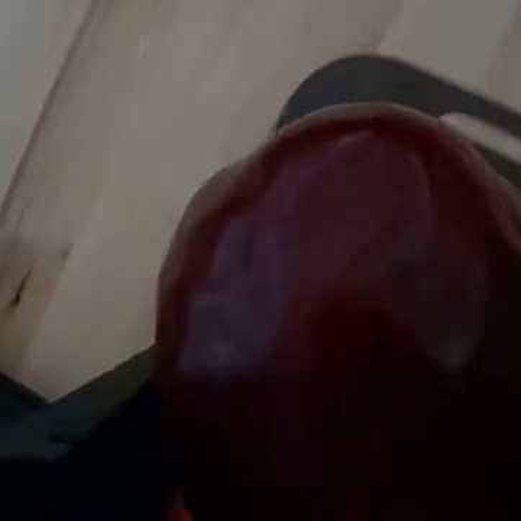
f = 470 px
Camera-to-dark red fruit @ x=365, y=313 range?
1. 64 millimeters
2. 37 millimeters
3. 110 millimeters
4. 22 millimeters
1
